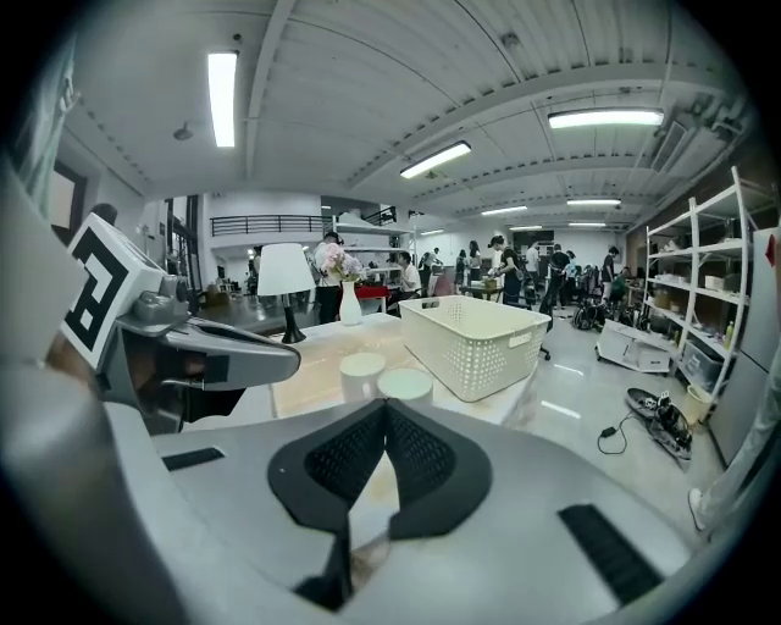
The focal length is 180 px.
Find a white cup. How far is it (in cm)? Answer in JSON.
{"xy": [408, 385], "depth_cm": 25.0}
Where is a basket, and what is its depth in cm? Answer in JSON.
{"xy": [481, 346], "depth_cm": 27.8}
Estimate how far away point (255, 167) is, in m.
2.143
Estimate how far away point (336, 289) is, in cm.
280.0
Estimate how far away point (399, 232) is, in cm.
400.2
